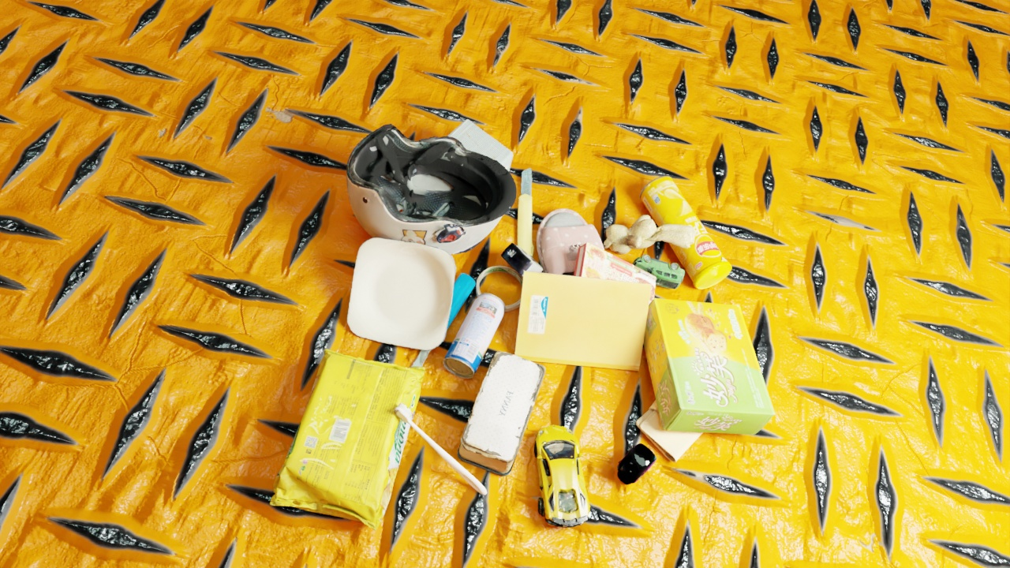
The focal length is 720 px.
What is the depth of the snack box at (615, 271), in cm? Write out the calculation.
Endpoints: (577, 258), (656, 281)
Real span ≈ 13.6 cm
Span in the image = √((656 - 577)² + (281 - 258)²) = 82 px
Depth = focal length · real span / span in the image = 720 · 13.6 / 82 = 119.4 cm
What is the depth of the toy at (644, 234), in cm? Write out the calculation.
Endpoints: (603, 241), (696, 232)
Real span ≈ 16.3 cm
Span in the image = √((696 - 603)² + (241 - 232)²) = 93 px
Depth = focal length · real span / span in the image = 720 · 16.3 / 93 = 126.2 cm
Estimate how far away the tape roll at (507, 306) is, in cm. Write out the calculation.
Endpoints: (475, 282), (521, 282)
Real span ≈ 7.7 cm
Span in the image = 521 - 475 = 46 px
Depth = focal length · real span / span in the image = 720 · 7.7 / 46 = 120.5 cm
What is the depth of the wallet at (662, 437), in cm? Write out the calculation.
Endpoints: (647, 410), (689, 448)
Real span ≈ 8.9 cm
Span in the image = √((689 - 647)² + (448 - 410)²) = 57 px
Depth = focal length · real span / span in the image = 720 · 8.9 / 57 = 112.4 cm
